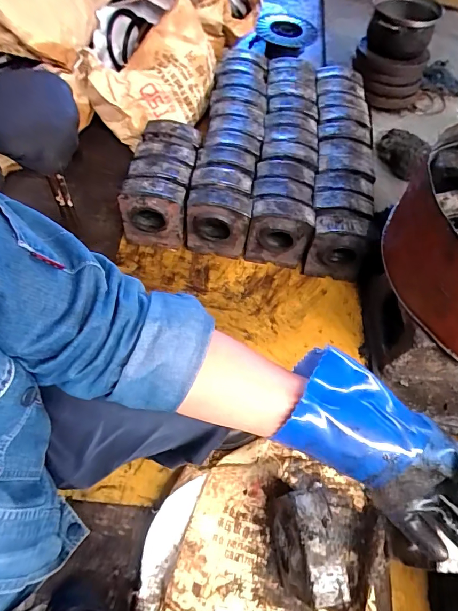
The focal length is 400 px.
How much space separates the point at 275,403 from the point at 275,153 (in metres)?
0.896

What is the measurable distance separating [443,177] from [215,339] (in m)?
0.647

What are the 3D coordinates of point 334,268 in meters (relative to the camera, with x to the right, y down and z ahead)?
(0.274, -0.095, 1.029)

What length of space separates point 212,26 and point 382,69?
680mm

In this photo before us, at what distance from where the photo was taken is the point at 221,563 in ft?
2.332

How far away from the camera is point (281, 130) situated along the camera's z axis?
1.141 metres

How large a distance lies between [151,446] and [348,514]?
1.702 ft

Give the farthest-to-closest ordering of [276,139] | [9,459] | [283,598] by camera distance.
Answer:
[276,139] → [283,598] → [9,459]

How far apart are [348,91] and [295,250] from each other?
0.627 m

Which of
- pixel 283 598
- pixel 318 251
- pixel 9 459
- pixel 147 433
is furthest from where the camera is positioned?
pixel 318 251

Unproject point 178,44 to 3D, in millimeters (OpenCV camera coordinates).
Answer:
(-152, -785, 1191)

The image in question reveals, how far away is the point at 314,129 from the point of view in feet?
3.859

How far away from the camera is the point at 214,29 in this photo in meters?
1.581

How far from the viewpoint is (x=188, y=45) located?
1194 mm

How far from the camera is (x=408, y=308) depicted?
2.636ft

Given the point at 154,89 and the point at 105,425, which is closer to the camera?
the point at 105,425

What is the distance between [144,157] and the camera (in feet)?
3.315

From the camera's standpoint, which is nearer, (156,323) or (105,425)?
(156,323)

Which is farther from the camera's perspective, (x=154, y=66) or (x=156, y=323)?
(x=154, y=66)

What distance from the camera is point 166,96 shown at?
3.836 ft

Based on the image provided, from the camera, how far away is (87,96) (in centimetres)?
120.4

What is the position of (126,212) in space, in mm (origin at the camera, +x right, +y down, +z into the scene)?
(-256, -232, 986)

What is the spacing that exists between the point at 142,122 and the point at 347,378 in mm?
1071
